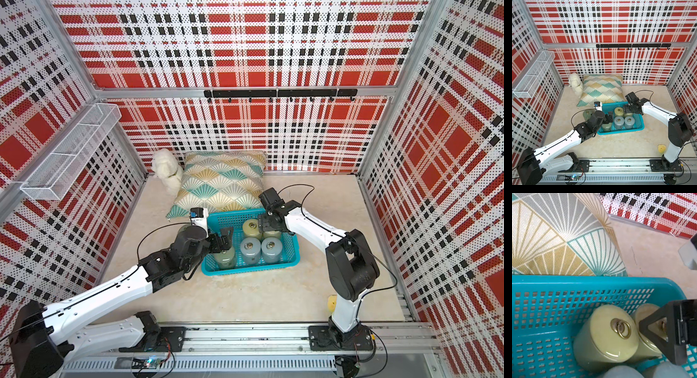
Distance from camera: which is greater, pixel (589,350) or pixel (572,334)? pixel (572,334)
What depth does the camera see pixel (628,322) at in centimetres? 27.2
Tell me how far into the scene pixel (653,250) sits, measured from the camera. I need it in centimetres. 60.0
